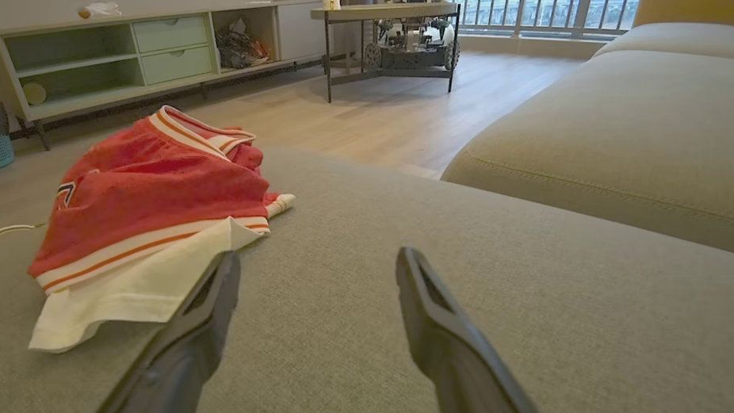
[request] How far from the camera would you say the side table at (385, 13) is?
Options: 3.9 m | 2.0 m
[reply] 2.0 m
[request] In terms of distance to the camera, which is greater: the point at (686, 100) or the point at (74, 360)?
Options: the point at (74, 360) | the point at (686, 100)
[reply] the point at (686, 100)
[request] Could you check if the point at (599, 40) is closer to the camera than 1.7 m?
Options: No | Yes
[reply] No
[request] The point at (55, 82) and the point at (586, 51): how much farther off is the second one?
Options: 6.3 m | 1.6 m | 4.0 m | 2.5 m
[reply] 1.6 m
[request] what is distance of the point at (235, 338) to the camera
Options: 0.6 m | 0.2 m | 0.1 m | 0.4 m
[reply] 0.2 m
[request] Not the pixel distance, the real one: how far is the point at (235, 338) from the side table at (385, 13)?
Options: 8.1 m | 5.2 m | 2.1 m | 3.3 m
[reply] 2.1 m
